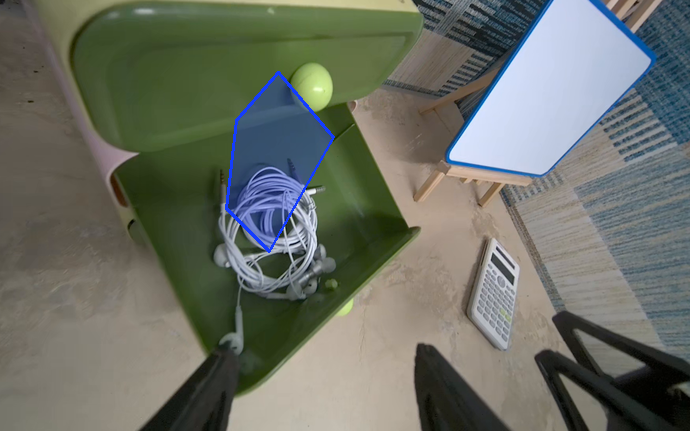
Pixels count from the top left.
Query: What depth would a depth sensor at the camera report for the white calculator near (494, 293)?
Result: 44.6 cm
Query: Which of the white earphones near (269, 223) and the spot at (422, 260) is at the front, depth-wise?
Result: The white earphones near (269, 223)
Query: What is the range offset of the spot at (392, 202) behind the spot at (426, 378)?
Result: 17.6 cm
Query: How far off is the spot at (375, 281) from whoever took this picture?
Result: 35.3 cm
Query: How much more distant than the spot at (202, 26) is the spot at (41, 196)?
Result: 12.6 cm
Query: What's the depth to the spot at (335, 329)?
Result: 30.2 cm
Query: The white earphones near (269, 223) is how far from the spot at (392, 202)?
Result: 12.1 cm
